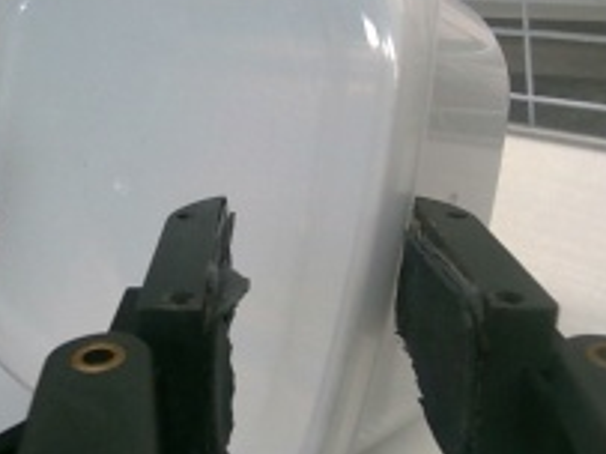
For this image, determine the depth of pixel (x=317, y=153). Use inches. Somewhere near 4.3 inches.
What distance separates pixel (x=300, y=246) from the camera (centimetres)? It's roughly 11.8 centimetres from the lens.
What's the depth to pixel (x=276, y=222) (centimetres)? That's 12.2 centimetres.
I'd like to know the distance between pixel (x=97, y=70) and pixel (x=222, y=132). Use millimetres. Around 49 millimetres.
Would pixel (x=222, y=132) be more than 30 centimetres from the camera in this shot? no
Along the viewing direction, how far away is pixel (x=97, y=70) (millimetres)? I'd say 159 millimetres.
